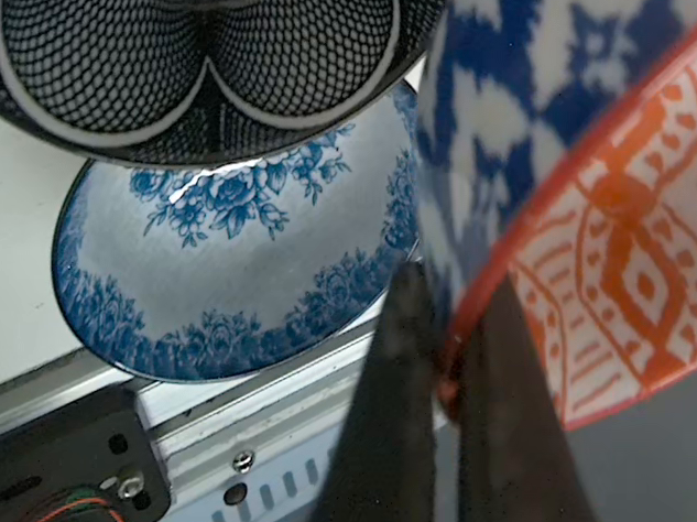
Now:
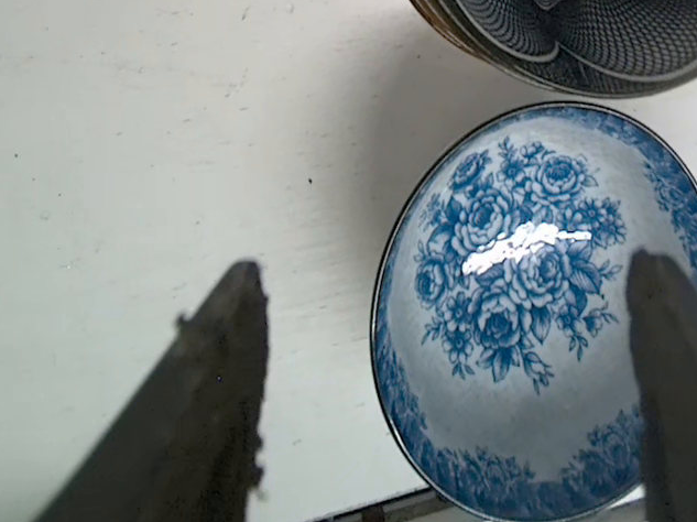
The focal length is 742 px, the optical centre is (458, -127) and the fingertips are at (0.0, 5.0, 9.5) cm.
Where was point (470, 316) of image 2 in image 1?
[202, 189]
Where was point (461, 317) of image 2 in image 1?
[192, 193]
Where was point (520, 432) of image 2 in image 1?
[251, 282]
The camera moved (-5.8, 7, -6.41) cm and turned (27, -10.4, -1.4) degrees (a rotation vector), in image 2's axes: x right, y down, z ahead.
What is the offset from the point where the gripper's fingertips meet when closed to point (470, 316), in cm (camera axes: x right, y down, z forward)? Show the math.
In image 1: (202, 189)
Lens distortion: small
With the camera's turn undone = (202, 189) rotated by (-27, 10.4, 1.4) degrees = (260, 708)
Shift in y = 708 − 316 = 392 px
Pixels from centre = 708 − (-127) = 835 px
Depth = (focal length × move down − pixels from centre × move ahead) / shift = (742 × 7 − 835 × (-6.41)) / 392 = (5194 − (-5352.35)) / 392 = 10546.35 / 392 = 26.9 cm
Right of the camera ≈ 0.5 cm
Down from the camera ≈ 15.1 cm
From the fingertips = (right, down, depth) − fingertips = (0.5, 15.1, 26.9) − (0.0, 5.0, 9.5) = (0.5, 10.1, 17.4) cm
Between the fingers? no
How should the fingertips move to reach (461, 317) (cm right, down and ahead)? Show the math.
In image 1: (192, 193)
Lens distortion: small
With the camera's turn undone = (192, 193) rotated by (-27, 10.4, 1.4) degrees = (247, 713)
Shift in y = 713 − 317 = 396 px
Pixels from centre = 713 − (-127) = 840 px
Depth = (focal length × move down − pixels from centre × move ahead) / shift = (742 × 7 − 840 × (-6.41)) / 396 = (5194 − (-5384.4)) / 396 = 10578.4 / 396 = 26.7 cm
Right of the camera ≈ 0.1 cm
Down from the camera ≈ 14.9 cm
From the fingertips = (right, down, depth) − fingertips = (0.1, 14.9, 26.7) − (0.0, 5.0, 9.5) = (0.1, 9.9, 17.2) cm
Between the fingers? no
